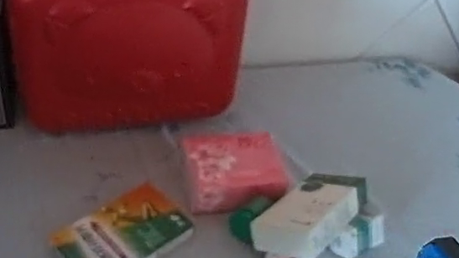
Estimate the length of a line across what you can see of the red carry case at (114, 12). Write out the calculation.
True size ~ 28.7 cm
Opposite edges: (9, 22), (246, 1)
Apparent size = sqrt((246 - 9)**2 + (22 - 1)**2) = 238 px
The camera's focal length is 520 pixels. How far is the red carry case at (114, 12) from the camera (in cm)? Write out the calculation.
Depth = focal length * true size / apparent size = 520 * 28.7 / 238 = 62.7 cm
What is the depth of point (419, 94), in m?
0.869
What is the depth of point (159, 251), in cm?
54.1
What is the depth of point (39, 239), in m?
0.547
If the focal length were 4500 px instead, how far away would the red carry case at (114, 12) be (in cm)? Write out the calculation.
Depth = focal length * true size / apparent size = 4500 * 28.7 / 238 = 542.6 cm
